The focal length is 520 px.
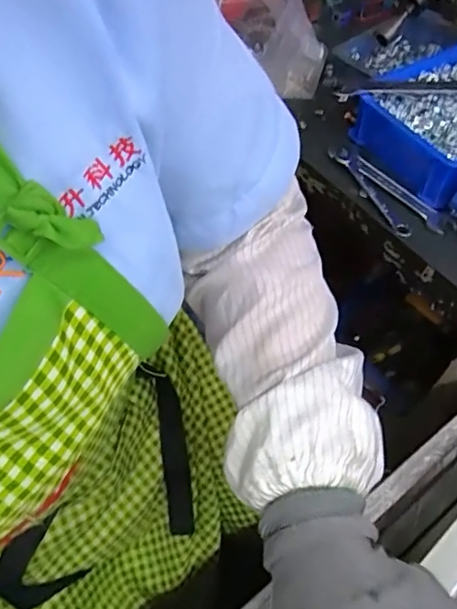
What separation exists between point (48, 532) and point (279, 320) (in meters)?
0.270

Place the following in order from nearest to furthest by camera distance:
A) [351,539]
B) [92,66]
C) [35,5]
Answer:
[35,5]
[92,66]
[351,539]

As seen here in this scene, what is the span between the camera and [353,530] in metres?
0.279

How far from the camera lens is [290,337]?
32.0 centimetres

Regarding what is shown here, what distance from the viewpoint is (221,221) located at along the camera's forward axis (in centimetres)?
31.1

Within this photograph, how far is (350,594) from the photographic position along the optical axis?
0.806 feet

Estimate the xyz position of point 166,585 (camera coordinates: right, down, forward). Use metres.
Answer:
(-0.062, 0.275, 0.549)

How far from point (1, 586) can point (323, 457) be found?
0.316m

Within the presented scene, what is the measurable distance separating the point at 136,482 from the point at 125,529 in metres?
0.041

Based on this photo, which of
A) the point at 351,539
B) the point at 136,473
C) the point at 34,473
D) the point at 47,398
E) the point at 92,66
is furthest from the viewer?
the point at 136,473

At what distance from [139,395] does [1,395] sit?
284 mm

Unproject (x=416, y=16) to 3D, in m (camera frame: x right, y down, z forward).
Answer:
(0.230, -0.351, 0.608)

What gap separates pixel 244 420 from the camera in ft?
0.979

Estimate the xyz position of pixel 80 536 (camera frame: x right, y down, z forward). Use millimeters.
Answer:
(-130, 200, 480)

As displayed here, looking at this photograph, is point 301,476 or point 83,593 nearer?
point 301,476

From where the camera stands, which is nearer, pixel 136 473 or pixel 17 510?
pixel 17 510

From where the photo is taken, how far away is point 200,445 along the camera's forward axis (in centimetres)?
53.5

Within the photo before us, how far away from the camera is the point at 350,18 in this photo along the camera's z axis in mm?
717

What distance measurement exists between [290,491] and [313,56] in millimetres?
515

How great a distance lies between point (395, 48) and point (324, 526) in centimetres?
58.7

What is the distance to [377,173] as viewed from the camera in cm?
54.3

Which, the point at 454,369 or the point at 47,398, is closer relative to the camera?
the point at 47,398

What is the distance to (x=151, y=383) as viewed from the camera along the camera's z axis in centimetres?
49.7
